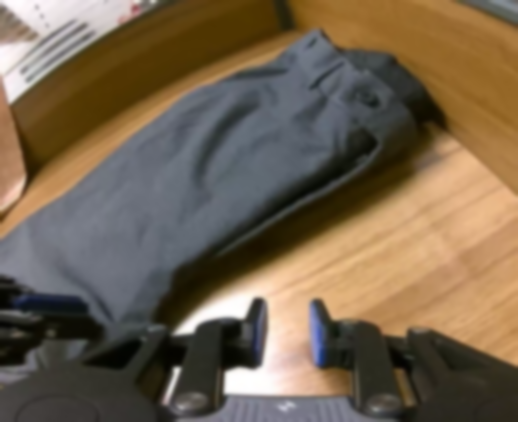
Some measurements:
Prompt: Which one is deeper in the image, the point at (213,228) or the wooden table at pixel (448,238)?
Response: I'd go with the point at (213,228).

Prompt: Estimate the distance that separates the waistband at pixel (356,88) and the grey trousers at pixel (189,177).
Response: Roughly 15.1 cm in a straight line.

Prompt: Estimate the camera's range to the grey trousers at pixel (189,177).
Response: Somewhere near 27.0 cm.

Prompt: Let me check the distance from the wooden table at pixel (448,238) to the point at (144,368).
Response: It comes to 19.0 cm.

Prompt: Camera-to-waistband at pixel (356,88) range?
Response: Looks like 22.3 cm.

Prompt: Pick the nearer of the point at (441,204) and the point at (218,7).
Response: The point at (441,204) is nearer.

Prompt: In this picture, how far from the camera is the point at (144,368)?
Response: 6.5 cm from the camera.

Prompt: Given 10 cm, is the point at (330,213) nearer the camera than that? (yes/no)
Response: no

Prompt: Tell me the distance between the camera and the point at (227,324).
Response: Its depth is about 9.6 cm.

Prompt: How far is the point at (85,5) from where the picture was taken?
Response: It's roughly 40.9 cm from the lens.

